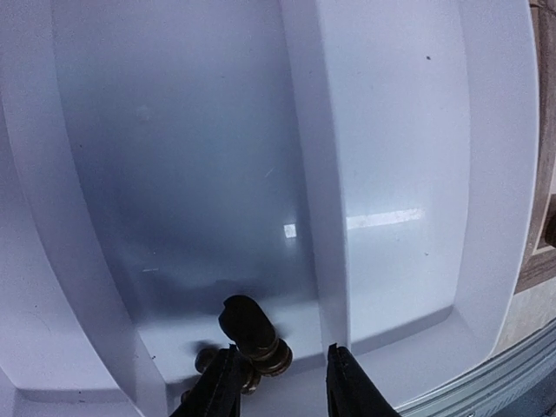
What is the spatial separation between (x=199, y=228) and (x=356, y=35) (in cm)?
8.8

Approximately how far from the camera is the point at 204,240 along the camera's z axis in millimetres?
105

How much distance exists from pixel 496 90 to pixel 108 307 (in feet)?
0.551

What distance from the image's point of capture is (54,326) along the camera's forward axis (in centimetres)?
10.3

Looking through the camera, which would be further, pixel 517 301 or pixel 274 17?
pixel 517 301

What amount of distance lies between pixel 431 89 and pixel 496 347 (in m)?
0.211

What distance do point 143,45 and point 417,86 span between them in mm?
99

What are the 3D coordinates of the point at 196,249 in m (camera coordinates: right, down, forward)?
(-0.029, 0.014, 0.106)

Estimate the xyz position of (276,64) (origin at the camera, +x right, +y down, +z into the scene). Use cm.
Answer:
(-0.1, -4.7, 9.2)

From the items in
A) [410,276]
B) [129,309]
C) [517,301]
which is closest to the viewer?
[129,309]

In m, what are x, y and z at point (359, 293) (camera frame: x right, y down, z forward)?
(0.035, 0.037, 0.128)

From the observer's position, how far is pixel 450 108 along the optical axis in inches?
4.34

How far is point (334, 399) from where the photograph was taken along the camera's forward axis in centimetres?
8.1

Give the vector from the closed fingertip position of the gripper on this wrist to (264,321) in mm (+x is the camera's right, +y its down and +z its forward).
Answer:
(-7, -8, 17)

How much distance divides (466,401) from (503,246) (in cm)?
20.2

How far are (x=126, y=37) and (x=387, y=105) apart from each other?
3.68 inches

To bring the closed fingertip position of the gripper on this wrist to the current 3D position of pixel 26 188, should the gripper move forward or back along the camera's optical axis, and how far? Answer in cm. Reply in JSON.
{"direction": "back", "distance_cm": 3.4}

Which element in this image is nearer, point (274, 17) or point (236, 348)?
point (274, 17)

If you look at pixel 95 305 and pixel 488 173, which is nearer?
pixel 95 305

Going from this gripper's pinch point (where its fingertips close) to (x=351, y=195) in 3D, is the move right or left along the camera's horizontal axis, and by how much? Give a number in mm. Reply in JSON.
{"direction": "right", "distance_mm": 26}

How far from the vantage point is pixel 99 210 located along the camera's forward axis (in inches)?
3.70

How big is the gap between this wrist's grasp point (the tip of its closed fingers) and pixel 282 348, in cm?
2.2

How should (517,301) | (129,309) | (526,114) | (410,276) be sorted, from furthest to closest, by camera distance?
1. (517,301)
2. (410,276)
3. (129,309)
4. (526,114)

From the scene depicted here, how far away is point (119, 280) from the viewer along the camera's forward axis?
4.06 inches

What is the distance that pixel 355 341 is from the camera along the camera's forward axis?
138 mm

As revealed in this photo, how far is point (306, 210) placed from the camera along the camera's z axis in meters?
0.110

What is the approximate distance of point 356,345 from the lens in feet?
0.456
